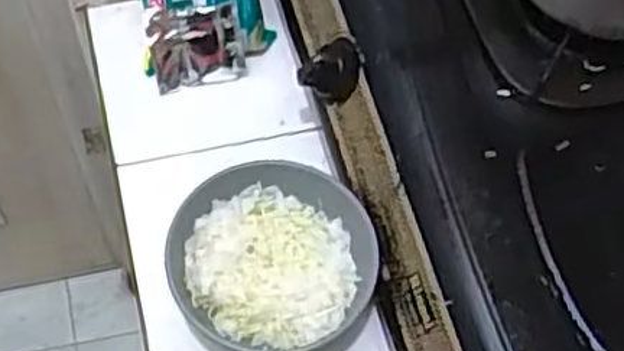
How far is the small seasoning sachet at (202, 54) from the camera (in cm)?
78.3
